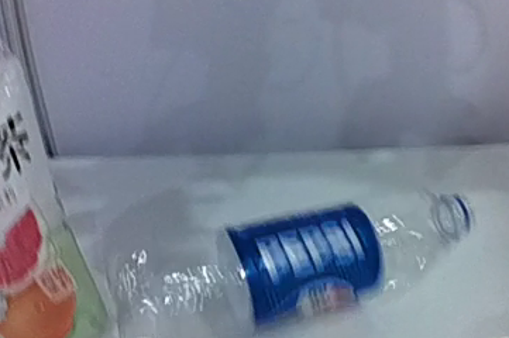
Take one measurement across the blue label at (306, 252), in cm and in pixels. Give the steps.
Physical span ≈ 5.4 cm
Edge pixels: (299, 216), (319, 313)
Apparent span = √((319 - 299)² + (313 - 216)²) = 99 px
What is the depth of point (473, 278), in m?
0.280
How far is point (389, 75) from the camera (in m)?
0.529
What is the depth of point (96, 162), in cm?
54.2
